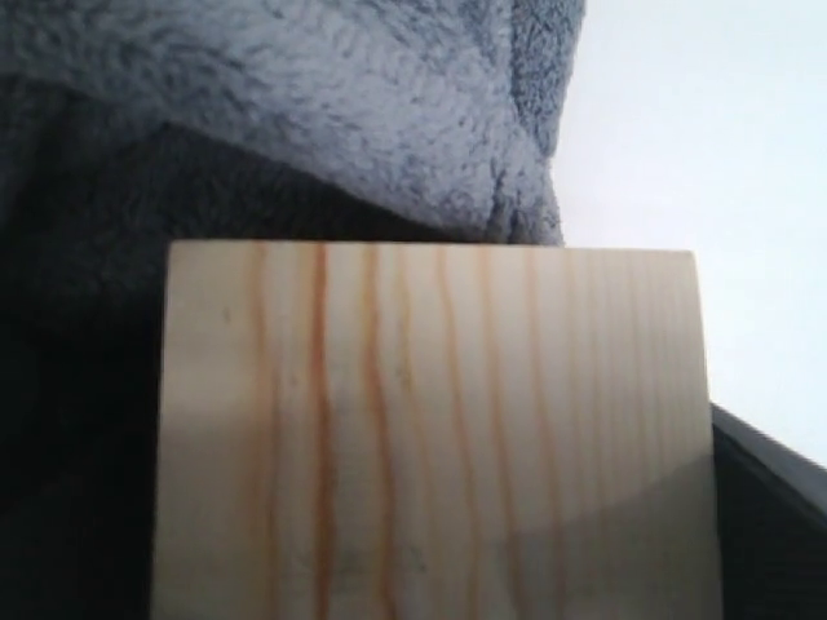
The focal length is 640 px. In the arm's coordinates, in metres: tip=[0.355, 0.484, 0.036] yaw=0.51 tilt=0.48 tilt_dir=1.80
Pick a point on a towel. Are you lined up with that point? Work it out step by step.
Towel: at (323, 103)
Going straight down, the gripper lands at: (421, 462)
Error right in the image ≈ -0.020 m
Error up in the image ≈ 0.054 m
Image right, in the arm's axes = (cos(yaw), sin(yaw)) = (cos(0.51), sin(0.51)) = (0.873, 0.488)
Image up, in the arm's axes = (-sin(yaw), cos(yaw)) = (-0.488, 0.873)
Move = error right × image right + error up × image up = -0.020 × (0.873, 0.488) + 0.054 × (-0.488, 0.873) = (-0.044, 0.037) m
Goal = tip + move = (0.355, 0.484) + (-0.044, 0.037) = (0.311, 0.521) m
Length of the move = √((-0.044)² + 0.037²) = 0.057 m
Lined up (within 0.02 m)? 0.057 ≥ 0.02, so no
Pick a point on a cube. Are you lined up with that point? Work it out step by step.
Cube: at (433, 426)
Going straight down, the gripper lands at: (421, 462)
Error right in the image ≈ -0.004 m
Error up in the image ≈ 0.011 m
Image right, in the arm's axes = (cos(yaw), sin(yaw)) = (cos(0.51), sin(0.51)) = (0.873, 0.488)
Image up, in the arm's axes = (-sin(yaw), cos(yaw)) = (-0.488, 0.873)
Move = error right × image right + error up × image up = -0.004 × (0.873, 0.488) + 0.011 × (-0.488, 0.873) = (-0.009, 0.008) m
Goal = tip + move = (0.355, 0.484) + (-0.009, 0.008) = (0.346, 0.492) m
Length of the move = √((-0.009)² + 0.008²) = 0.012 m
Lined up (within 0.02 m)? 0.012 < 0.02, so yes
